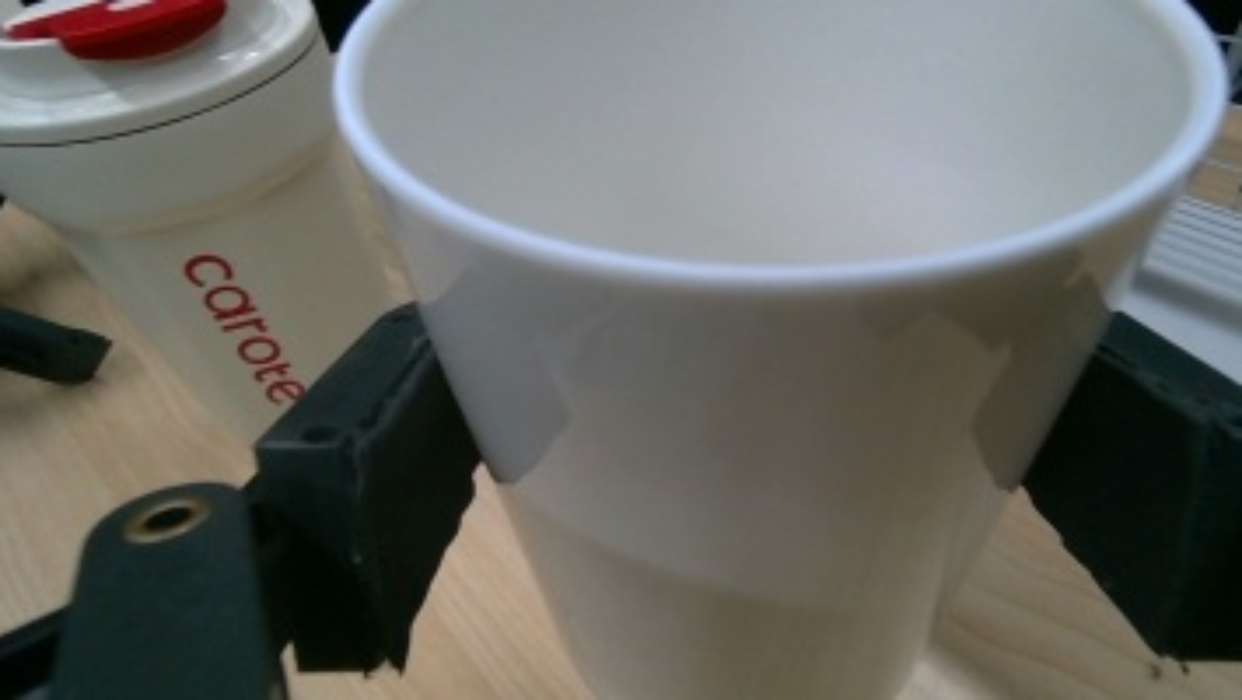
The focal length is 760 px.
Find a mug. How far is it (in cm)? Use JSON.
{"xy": [183, 159], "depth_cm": 18.7}
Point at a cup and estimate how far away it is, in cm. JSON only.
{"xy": [778, 299], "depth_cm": 4.5}
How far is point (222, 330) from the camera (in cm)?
22.7
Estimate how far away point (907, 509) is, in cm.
6.2
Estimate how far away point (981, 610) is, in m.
0.218
